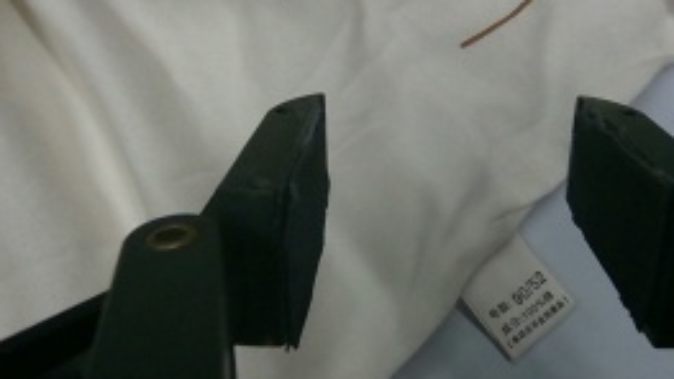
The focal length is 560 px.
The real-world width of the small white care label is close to 21 millimetres.
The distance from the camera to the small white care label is 126 millimetres.
